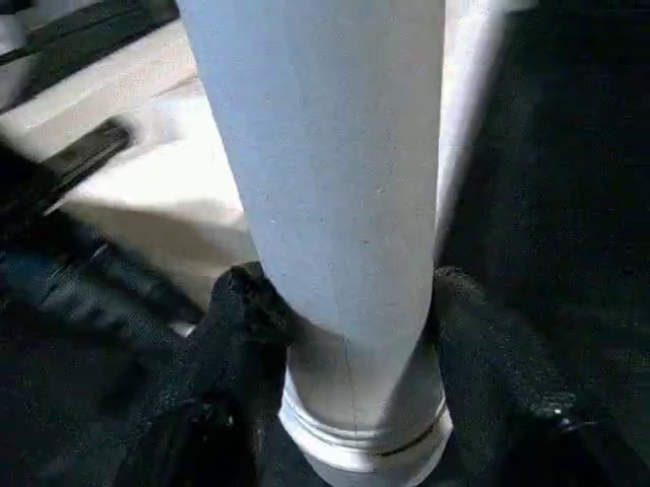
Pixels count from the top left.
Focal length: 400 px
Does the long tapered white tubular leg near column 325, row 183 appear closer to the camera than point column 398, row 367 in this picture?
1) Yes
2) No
1)
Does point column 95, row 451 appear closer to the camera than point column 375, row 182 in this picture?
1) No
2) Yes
1)
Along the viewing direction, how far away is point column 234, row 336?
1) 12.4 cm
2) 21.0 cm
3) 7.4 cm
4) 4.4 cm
3)
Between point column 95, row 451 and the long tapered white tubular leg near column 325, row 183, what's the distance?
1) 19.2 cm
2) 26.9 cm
1)
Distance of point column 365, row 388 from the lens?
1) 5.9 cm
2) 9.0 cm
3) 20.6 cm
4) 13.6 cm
2)
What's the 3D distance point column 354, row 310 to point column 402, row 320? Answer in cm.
1.1 cm
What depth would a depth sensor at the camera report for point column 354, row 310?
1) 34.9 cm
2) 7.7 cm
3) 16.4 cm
2)
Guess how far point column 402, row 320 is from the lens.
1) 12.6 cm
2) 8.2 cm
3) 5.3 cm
2)
